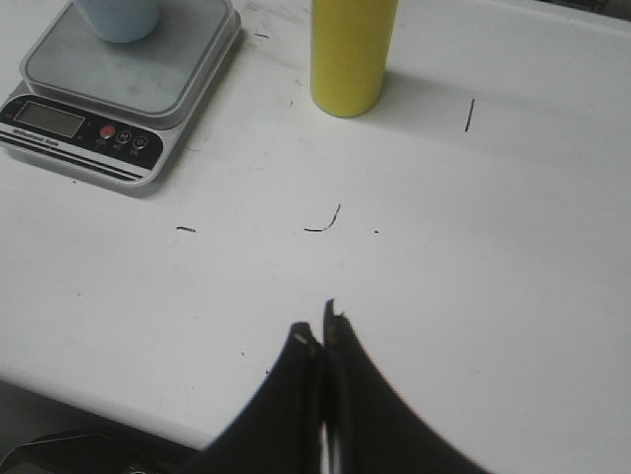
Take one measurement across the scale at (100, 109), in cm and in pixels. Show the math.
Actual size ≈ 14.9 cm
Edges: (44, 33), (193, 116)
Size in pixels = √((193 - 44)² + (116 - 33)²) = 171 px
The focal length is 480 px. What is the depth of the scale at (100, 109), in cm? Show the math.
Depth = focal length × actual size / size in pixels = 480 × 14.9 / 171 = 41.8 cm
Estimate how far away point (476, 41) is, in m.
0.469
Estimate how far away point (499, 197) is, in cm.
39.3
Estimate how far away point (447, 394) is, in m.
0.324
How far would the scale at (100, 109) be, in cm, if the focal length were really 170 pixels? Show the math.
Depth = focal length × actual size / size in pixels = 170 × 14.9 / 171 = 14.8 cm
